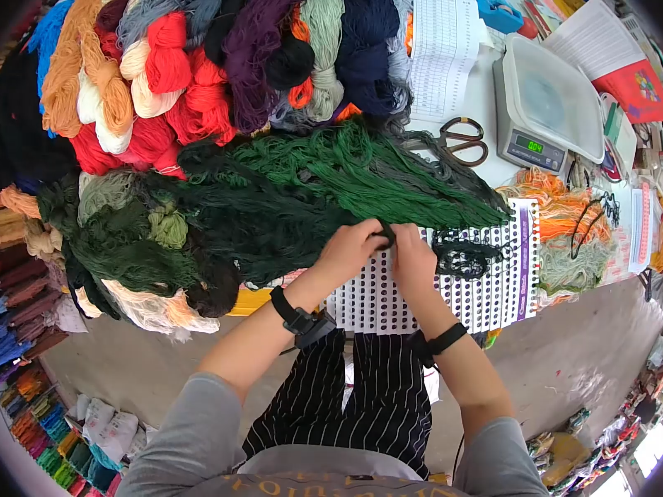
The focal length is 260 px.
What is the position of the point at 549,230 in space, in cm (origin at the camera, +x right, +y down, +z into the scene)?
(45.6, -4.0, 39.0)

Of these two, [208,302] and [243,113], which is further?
[208,302]

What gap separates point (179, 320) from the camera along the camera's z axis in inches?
18.68

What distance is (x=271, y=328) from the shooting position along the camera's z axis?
336 mm

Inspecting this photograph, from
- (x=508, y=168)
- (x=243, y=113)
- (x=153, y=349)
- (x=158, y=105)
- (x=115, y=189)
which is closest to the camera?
(x=158, y=105)

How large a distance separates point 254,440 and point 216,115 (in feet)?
1.98

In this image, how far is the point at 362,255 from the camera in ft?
1.26

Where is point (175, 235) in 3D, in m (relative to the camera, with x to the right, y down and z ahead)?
(-0.308, -0.027, 0.439)

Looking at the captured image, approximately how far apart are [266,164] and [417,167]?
10.21 inches

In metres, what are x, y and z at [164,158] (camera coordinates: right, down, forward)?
(-0.271, -0.148, 0.331)

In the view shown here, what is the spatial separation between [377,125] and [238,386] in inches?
18.40

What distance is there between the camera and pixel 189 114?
292 millimetres

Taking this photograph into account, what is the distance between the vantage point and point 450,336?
1.139 feet

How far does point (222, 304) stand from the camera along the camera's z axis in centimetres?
48.7

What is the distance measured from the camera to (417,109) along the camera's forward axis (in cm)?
40.8

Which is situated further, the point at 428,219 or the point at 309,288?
the point at 428,219

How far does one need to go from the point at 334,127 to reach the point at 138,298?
1.590 feet

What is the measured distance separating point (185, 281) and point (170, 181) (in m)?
0.20

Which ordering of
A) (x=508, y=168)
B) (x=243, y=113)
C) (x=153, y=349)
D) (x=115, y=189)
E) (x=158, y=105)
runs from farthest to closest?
(x=153, y=349) → (x=508, y=168) → (x=115, y=189) → (x=243, y=113) → (x=158, y=105)

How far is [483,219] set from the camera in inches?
15.56

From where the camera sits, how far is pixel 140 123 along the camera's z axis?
0.27 m

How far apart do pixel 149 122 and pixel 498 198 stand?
594mm

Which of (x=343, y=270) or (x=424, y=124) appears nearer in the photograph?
(x=343, y=270)
